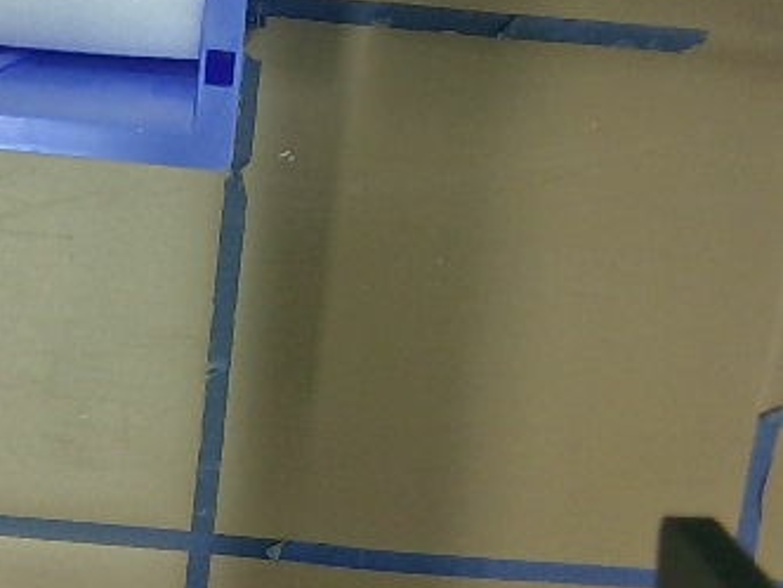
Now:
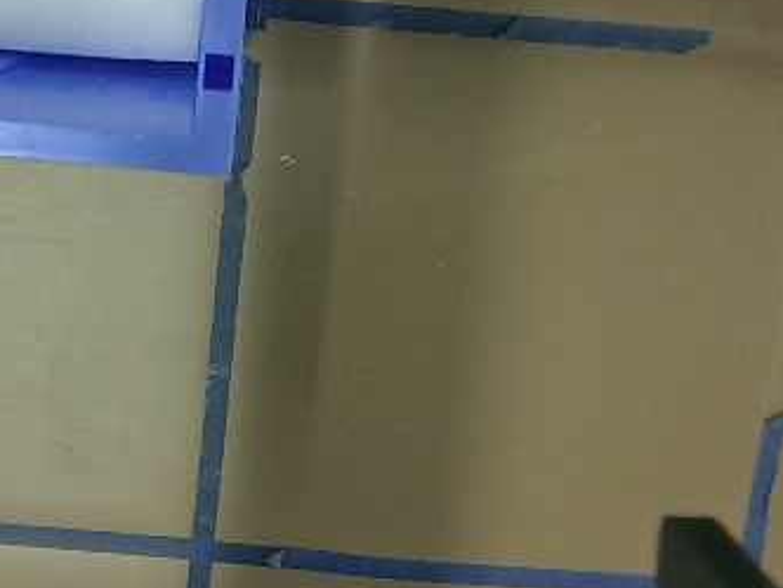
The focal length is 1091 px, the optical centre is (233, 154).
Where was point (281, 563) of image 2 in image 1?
[280, 555]
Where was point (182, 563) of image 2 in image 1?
[181, 555]
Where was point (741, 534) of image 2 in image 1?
[737, 529]
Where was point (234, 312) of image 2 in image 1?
[234, 307]
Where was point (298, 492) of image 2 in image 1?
[296, 486]
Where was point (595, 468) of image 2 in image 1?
[591, 463]
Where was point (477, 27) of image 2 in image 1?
[475, 25]
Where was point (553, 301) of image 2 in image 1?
[549, 297]
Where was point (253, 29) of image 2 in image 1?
[254, 27]
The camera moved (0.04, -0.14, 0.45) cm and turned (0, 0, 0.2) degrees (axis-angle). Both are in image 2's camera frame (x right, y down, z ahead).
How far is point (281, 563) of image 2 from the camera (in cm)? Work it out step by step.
Same point in image 1: (280, 555)
Lens distortion: small
Corrected for the turn = (280, 555) rotated by (0, 0, -0.2) degrees = (281, 555)
Shift in y = 555 - 563 = -8 px, too small to triangulate
Depth ≈ 48.1 cm
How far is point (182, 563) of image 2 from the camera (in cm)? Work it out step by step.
Same point in image 1: (181, 555)
Lens distortion: small
Corrected for the turn = (181, 555) rotated by (0, 0, -0.2) degrees = (182, 555)
Shift in y = 555 - 563 = -8 px, too small to triangulate
Depth ≈ 48.2 cm
